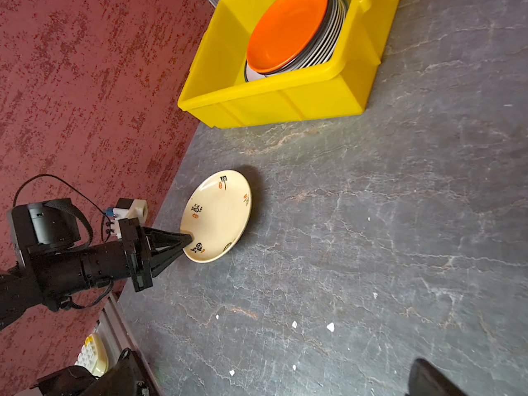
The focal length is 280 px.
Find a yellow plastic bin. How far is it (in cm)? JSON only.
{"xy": [325, 90], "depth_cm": 34.3}
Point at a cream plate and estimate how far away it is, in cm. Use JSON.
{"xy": [214, 220], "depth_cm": 48.4}
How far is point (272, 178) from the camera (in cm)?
44.7
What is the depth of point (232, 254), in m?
0.449
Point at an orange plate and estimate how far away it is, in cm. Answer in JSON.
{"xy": [286, 28], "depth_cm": 44.6}
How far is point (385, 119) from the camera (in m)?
0.346
